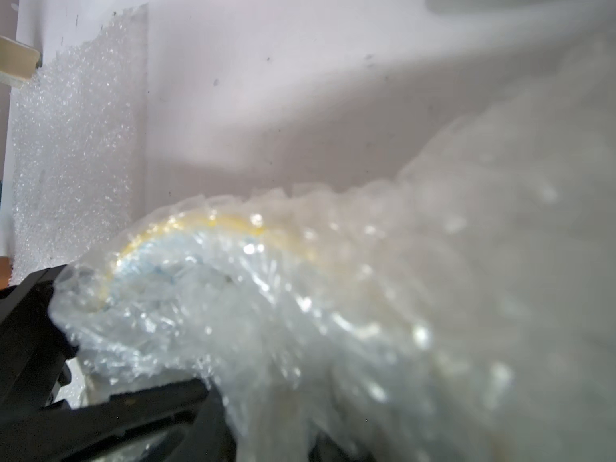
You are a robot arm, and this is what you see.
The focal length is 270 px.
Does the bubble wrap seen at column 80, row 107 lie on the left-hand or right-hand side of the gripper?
left
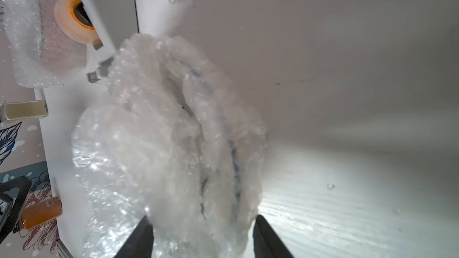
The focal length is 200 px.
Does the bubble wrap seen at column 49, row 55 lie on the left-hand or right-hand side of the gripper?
left
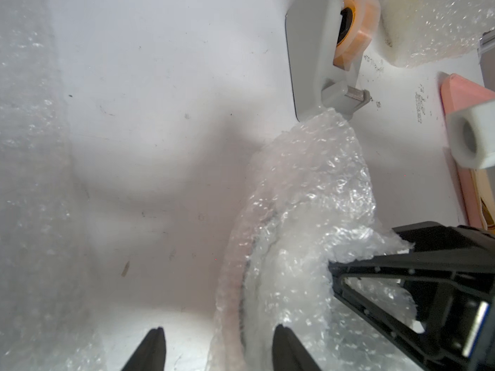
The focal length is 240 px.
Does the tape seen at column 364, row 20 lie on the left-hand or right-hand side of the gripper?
right
